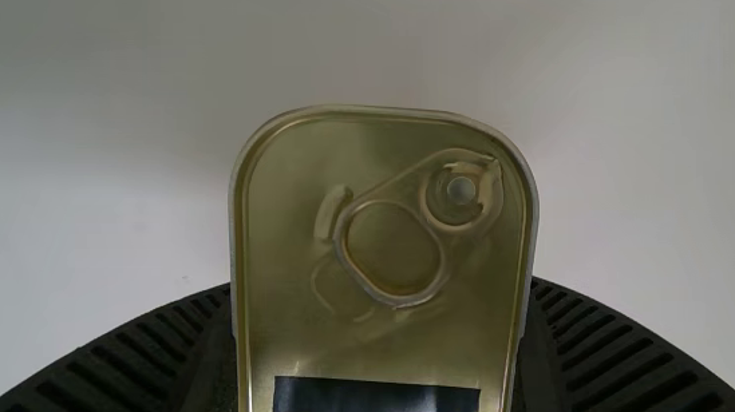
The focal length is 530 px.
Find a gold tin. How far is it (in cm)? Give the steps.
Position in the image: (384, 340)
Opposite edges: (234, 332), (516, 353)
Size in pixels = √((516 − 234)² + (353 − 332)²) = 283 px
Physical size ≈ 5.2 cm
Depth = focal length × physical size ÷ size in pixels = 530 × 5.2 ÷ 283 = 9.7 cm
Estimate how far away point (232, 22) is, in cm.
17.1
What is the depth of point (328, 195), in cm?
9.2
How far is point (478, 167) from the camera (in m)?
0.091
